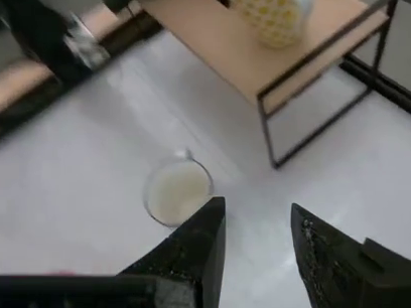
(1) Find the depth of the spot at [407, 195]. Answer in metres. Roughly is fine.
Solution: 0.42 meters
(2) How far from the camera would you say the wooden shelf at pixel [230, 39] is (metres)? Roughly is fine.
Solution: 0.42 meters
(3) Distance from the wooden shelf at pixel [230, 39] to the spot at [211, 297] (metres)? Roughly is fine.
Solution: 0.39 meters
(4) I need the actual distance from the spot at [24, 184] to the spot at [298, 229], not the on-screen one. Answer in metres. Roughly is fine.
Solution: 0.61 meters
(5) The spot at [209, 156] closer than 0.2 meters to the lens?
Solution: nope
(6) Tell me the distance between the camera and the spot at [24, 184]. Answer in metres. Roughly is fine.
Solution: 0.60 meters
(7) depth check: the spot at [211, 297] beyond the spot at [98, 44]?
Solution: nope
